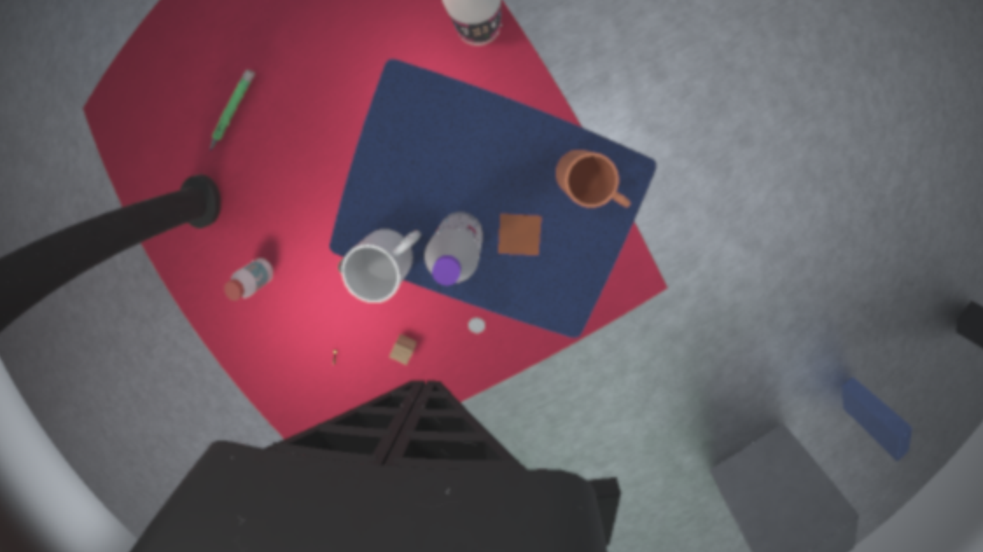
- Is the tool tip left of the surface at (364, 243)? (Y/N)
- N
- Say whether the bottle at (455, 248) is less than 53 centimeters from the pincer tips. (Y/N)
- Y
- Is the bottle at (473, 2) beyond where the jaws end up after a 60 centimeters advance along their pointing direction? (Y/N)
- N
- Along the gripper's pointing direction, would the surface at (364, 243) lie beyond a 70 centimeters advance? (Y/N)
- N
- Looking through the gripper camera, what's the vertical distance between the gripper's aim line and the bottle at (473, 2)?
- up 21.2 centimeters
